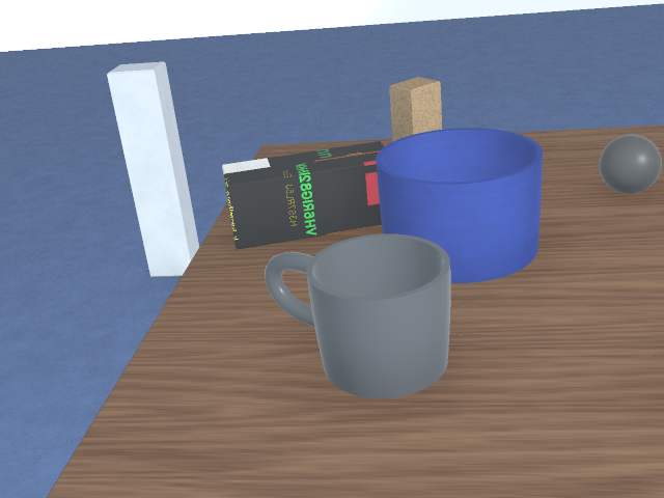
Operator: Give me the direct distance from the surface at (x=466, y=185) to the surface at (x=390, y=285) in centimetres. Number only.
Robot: 7.6
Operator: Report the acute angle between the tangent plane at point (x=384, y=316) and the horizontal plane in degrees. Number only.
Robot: 89
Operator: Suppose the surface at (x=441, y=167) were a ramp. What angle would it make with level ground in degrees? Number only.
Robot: 89
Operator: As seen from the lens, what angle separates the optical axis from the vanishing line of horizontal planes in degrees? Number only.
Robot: 26
